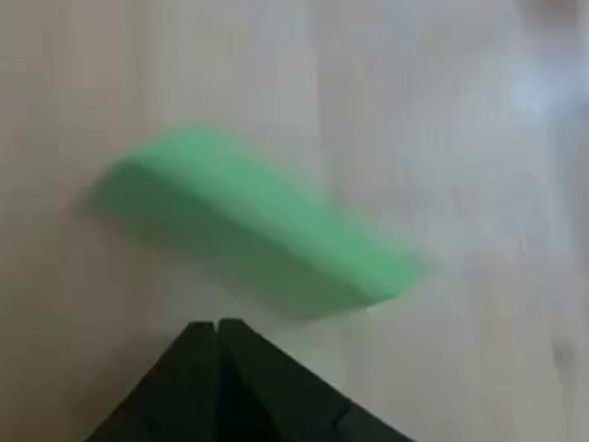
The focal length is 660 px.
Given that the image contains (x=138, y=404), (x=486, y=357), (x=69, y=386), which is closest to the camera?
(x=138, y=404)

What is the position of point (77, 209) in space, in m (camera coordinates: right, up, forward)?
(-0.040, 0.002, 0.116)

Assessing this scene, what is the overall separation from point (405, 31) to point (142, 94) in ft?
0.249

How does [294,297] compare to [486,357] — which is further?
[486,357]

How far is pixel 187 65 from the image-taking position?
13.8 cm

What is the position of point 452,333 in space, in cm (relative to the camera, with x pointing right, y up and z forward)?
(3.4, -2.5, 15.6)

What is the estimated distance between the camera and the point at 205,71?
14.0 centimetres

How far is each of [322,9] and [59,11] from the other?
0.214 ft

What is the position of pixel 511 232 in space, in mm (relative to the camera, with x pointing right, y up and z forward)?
(52, -3, 175)

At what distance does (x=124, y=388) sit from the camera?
0.112 m

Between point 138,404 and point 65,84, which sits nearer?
point 138,404

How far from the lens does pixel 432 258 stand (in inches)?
6.28

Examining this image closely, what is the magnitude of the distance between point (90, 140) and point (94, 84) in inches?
0.48

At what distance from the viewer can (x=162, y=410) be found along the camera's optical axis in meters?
0.071

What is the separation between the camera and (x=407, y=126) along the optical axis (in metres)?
0.167

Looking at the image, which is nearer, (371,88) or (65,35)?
(65,35)

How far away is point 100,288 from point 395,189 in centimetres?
7.6

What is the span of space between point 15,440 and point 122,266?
36 millimetres

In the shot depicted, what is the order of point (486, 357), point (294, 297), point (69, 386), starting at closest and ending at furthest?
1. point (69, 386)
2. point (294, 297)
3. point (486, 357)

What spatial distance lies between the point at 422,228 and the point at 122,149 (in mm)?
73

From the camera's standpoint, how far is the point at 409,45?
0.174 m

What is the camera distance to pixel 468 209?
0.170m

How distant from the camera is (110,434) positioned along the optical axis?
0.211 ft
